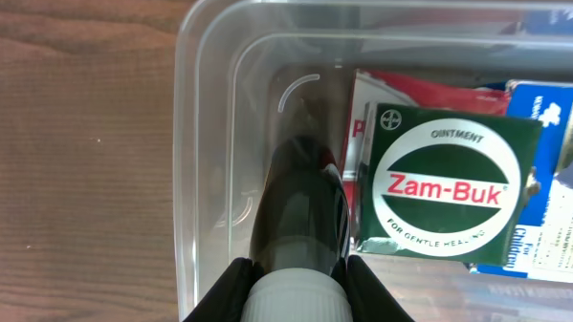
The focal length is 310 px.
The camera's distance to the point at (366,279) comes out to 8 cm.
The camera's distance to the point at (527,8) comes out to 16 cm.
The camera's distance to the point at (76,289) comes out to 23 cm.
